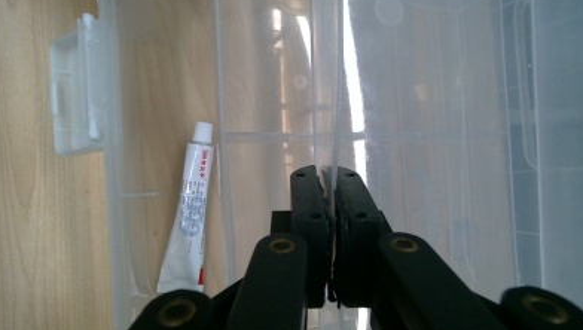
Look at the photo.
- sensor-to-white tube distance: 245 millimetres
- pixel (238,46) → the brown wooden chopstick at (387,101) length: Can't see any brown wooden chopstick
